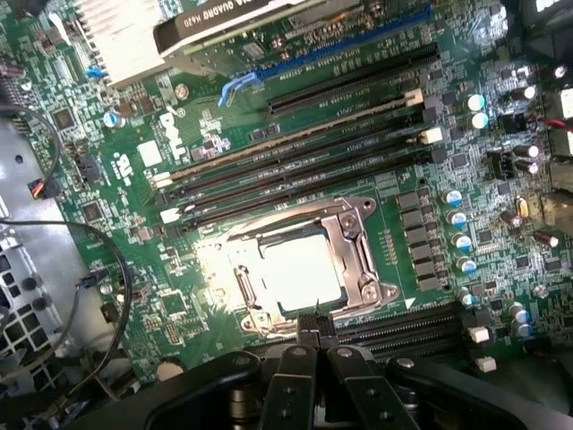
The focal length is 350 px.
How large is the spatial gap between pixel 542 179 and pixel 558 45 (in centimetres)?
6.6

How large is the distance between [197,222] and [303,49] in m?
0.11

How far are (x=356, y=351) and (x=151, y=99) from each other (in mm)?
175

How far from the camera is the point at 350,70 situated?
7.23 inches

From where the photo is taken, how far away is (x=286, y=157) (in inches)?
7.73

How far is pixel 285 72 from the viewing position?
18.9cm

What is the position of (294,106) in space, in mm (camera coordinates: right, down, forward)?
(4, -60, 188)

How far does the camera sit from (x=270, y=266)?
0.21m

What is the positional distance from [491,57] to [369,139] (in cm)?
7.1

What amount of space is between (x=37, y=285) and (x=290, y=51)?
9.95 inches

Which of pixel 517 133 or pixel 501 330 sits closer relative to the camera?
pixel 517 133

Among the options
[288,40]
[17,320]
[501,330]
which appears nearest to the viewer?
[288,40]

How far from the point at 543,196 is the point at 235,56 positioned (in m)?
0.17

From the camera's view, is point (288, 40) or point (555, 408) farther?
point (555, 408)

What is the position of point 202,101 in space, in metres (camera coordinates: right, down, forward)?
(-0.047, -0.067, 0.199)

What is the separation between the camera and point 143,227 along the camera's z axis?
0.22 meters

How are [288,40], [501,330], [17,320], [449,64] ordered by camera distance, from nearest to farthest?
1. [288,40]
2. [449,64]
3. [501,330]
4. [17,320]

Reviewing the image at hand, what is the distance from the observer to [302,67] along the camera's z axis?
188mm

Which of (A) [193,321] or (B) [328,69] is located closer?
(B) [328,69]

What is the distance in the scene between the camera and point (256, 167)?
20.1 centimetres

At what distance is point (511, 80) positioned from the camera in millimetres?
177

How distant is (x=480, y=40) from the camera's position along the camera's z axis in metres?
0.17

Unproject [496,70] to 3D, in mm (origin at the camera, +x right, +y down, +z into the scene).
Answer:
(107, -75, 177)
